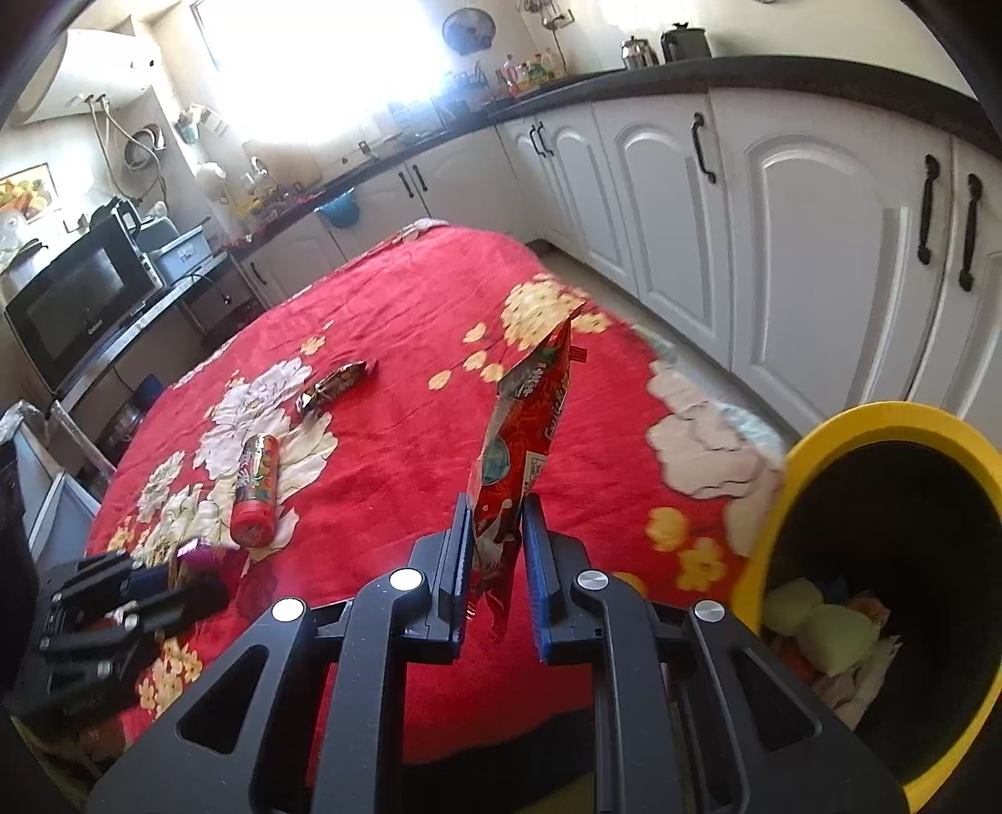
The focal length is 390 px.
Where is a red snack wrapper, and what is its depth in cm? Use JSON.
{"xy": [525, 426], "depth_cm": 12.3}
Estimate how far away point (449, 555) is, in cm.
9.1
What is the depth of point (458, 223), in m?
1.541
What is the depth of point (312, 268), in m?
1.463
